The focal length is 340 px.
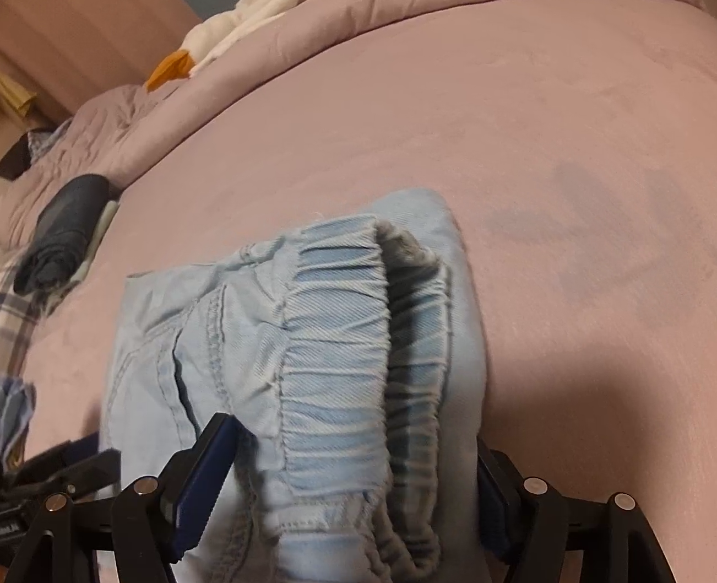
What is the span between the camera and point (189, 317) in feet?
0.415

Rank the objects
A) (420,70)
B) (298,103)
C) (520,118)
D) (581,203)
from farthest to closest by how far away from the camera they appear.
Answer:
(298,103)
(420,70)
(520,118)
(581,203)

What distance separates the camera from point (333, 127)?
0.795 ft

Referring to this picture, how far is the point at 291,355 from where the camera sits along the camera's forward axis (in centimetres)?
9.0

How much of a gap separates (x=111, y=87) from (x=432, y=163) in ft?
5.000

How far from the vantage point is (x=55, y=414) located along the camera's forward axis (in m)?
0.260

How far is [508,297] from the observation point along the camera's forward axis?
0.113 meters

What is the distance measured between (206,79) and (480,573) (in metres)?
0.612

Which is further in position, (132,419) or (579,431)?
(132,419)

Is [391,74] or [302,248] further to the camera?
[391,74]

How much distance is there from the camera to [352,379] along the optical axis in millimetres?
84

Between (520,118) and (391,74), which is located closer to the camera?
(520,118)

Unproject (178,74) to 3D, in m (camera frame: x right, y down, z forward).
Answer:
(-0.384, -0.497, 0.564)

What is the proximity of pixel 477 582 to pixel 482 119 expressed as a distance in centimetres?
21.4

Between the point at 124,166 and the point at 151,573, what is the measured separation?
0.666 m

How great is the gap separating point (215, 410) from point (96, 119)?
49.58 inches

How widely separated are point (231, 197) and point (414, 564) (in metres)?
0.271

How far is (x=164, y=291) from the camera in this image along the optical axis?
16.0cm

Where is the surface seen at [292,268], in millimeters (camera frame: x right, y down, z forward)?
(-20, -7, 100)

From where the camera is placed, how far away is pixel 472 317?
0.109m

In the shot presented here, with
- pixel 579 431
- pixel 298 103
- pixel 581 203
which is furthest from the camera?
pixel 298 103

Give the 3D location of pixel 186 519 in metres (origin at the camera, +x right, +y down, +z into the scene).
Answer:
(-0.040, 0.052, 0.058)

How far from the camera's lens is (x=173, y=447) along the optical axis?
0.379ft
